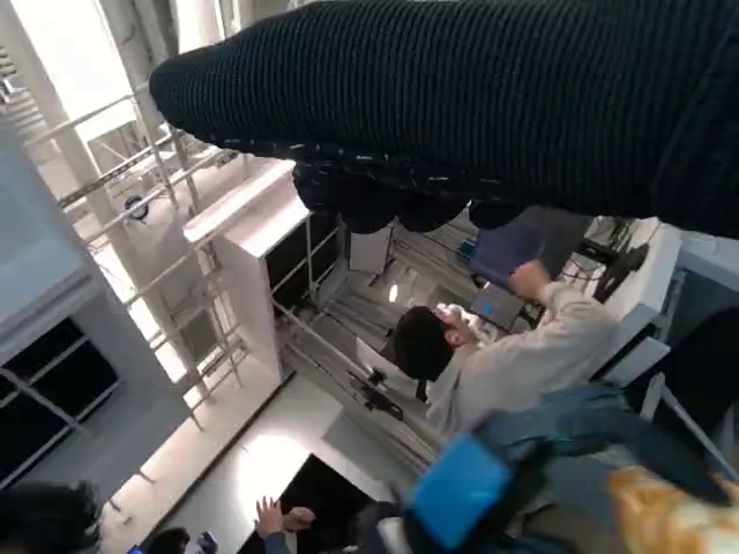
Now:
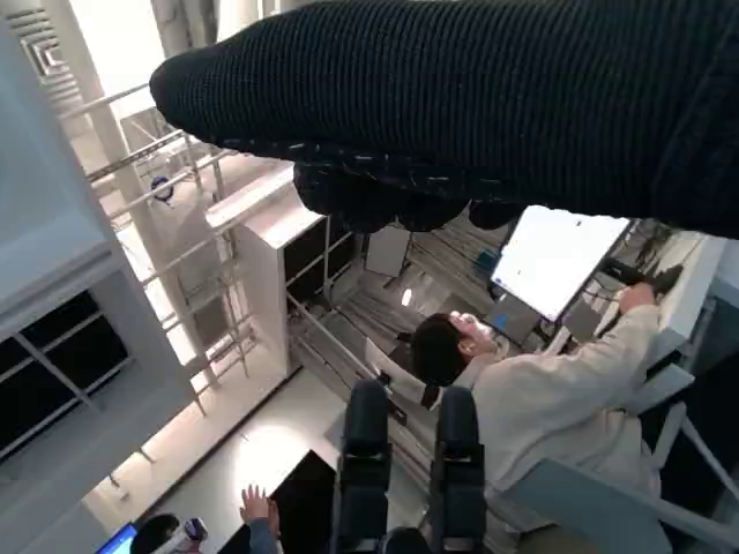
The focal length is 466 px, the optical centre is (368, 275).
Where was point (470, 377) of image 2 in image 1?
[456, 367]
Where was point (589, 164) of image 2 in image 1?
on the gripper
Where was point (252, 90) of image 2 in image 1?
on the gripper
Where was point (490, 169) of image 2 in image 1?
on the gripper
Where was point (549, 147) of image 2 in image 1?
on the gripper
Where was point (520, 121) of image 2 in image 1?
on the gripper
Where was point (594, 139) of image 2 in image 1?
on the gripper
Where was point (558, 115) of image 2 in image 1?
on the gripper
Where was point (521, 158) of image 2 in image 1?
on the gripper
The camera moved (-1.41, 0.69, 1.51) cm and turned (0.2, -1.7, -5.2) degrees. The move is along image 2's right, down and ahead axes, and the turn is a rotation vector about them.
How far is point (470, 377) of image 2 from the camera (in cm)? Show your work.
Match in image 1: (456, 367)
Lens distortion: small
With the camera's turn undone = (456, 367) rotated by (-0.2, 1.7, 5.2) degrees = (462, 378)
Shift in x = 462 - 470 = -8 px, too small to triangulate
Depth: about 98.2 cm
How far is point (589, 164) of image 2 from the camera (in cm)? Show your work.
Match in image 1: it moves with the camera, so can't triangulate
Depth: about 6.3 cm
